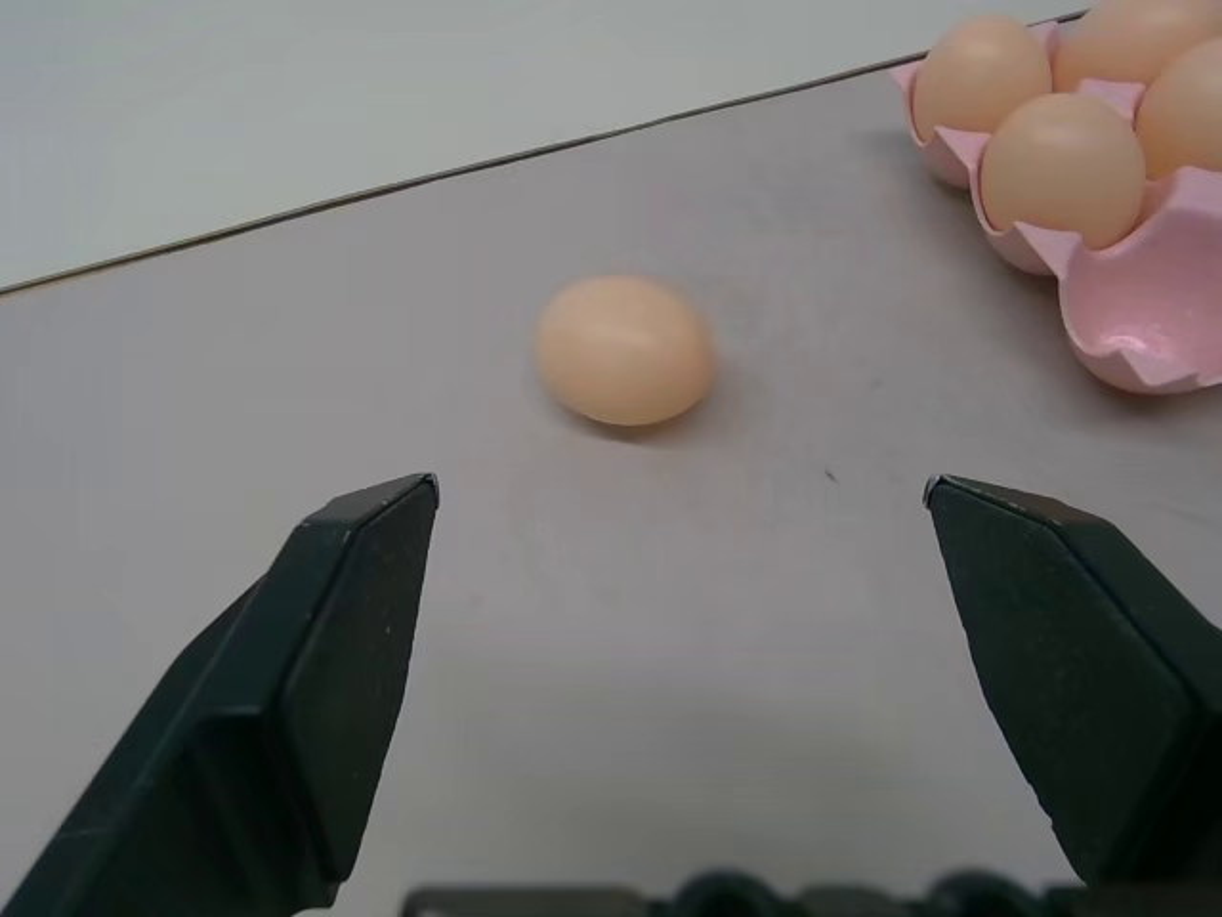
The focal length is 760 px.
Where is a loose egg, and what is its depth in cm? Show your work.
Pixel: (627, 350)
Edges: (535, 351), (716, 351)
Apparent span = 716 − 535 = 181 px
Real span ≈ 4.6 cm
Distance from the camera = focal length × real span ÷ apparent span = 760 × 4.6 ÷ 181 = 19.3 cm
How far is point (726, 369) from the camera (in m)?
0.211
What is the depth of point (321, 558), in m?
0.071
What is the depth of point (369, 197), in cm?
26.8
